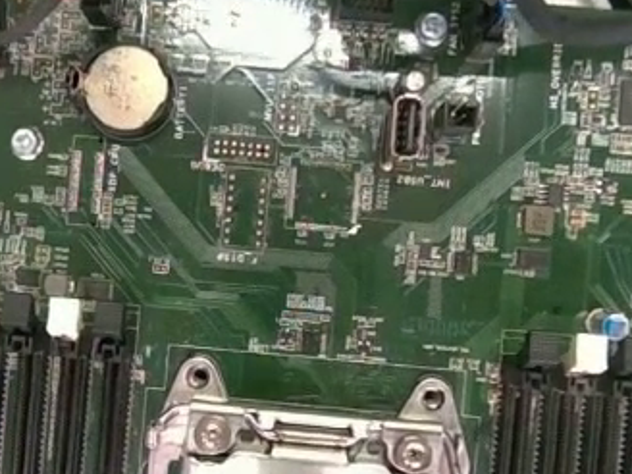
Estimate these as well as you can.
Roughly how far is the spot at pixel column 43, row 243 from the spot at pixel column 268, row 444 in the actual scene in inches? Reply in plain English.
Approximately 2.8 in.

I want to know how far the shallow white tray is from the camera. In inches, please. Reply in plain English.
I can't find the shallow white tray in this picture.

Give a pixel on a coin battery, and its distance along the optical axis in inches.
column 126, row 89, 6.9 in

